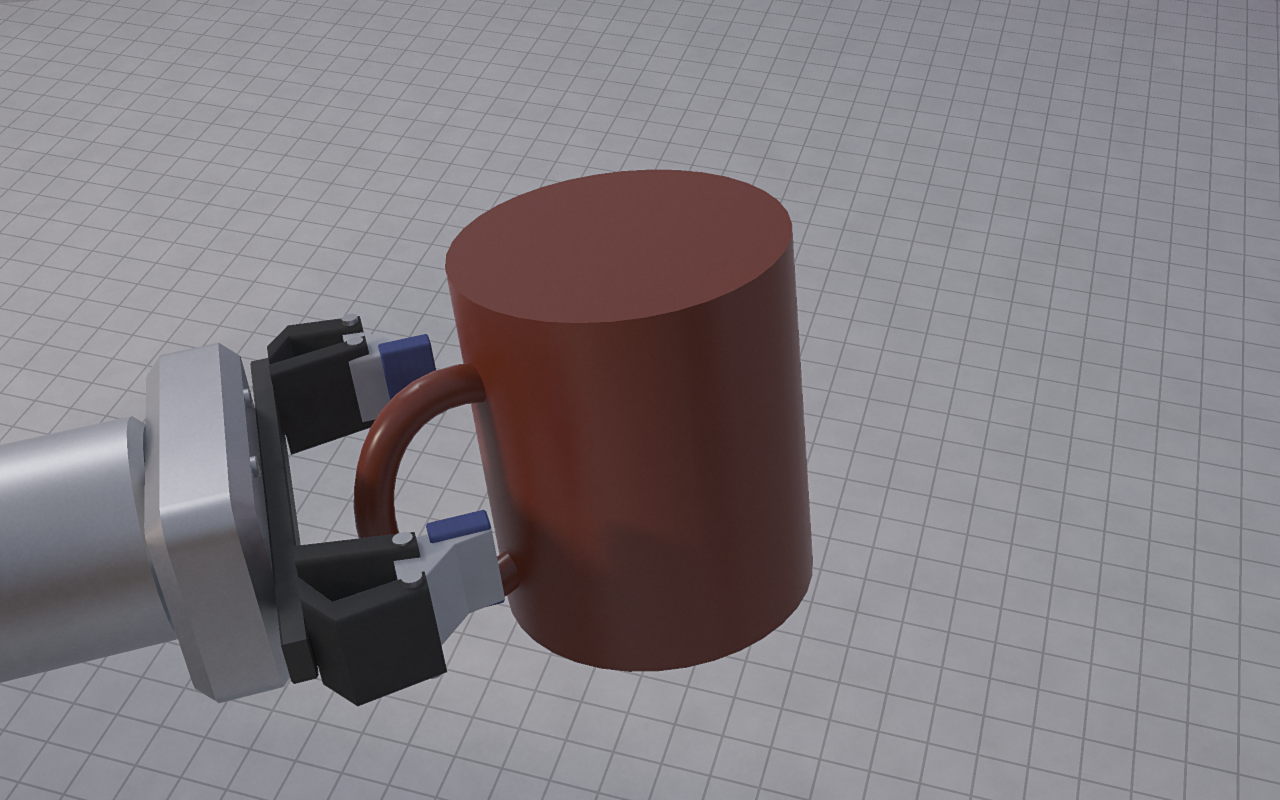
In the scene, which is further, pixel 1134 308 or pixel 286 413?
pixel 1134 308

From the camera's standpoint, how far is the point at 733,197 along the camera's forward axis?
1.306ft

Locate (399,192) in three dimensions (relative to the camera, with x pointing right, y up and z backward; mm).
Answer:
(-349, 302, -2280)

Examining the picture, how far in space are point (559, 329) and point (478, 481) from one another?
1.497 meters

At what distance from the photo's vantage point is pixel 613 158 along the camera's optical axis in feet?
7.704

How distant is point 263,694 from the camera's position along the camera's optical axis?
5.257 feet

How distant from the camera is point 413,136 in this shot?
2393 millimetres

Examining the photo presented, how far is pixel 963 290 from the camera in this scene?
2.108 meters

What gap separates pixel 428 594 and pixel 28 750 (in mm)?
1372

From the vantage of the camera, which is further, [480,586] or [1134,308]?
[1134,308]

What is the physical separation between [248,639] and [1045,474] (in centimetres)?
158.9

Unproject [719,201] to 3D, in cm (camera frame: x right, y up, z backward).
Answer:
(2.0, 5.0, -39.7)

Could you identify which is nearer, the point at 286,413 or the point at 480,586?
the point at 480,586

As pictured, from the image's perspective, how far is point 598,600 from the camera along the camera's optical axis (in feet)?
1.282

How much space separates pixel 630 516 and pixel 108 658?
1.398 meters

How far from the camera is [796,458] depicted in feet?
1.304

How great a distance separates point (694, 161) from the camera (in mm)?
2342
